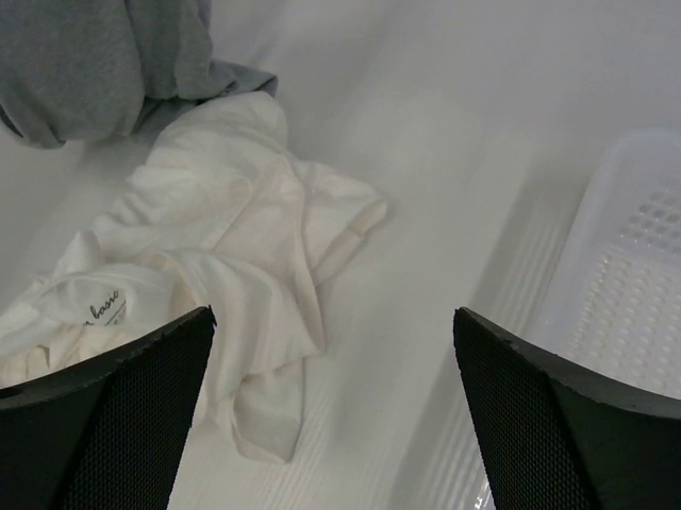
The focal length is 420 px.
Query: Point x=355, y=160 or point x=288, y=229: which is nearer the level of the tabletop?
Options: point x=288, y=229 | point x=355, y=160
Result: point x=355, y=160
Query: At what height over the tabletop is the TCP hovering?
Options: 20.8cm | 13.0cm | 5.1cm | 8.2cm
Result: 20.8cm
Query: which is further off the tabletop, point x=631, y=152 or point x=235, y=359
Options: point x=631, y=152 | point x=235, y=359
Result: point x=631, y=152
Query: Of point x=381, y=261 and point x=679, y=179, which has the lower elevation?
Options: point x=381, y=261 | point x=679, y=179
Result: point x=381, y=261
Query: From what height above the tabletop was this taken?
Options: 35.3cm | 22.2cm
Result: 35.3cm
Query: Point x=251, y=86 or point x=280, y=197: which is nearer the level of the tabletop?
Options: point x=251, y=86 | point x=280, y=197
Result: point x=251, y=86
